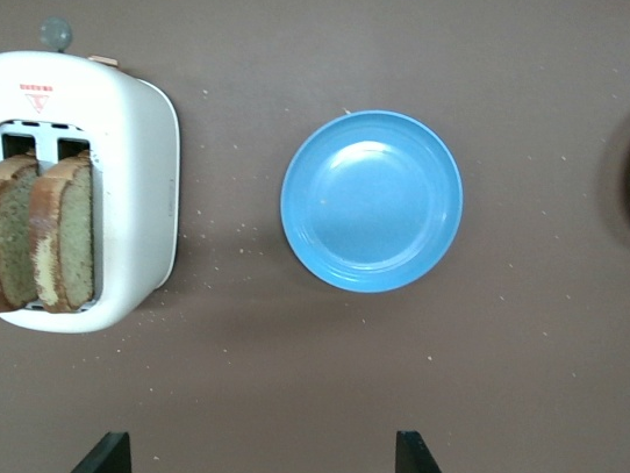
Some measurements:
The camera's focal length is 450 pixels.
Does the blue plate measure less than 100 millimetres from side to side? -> No
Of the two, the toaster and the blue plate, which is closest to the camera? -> The toaster
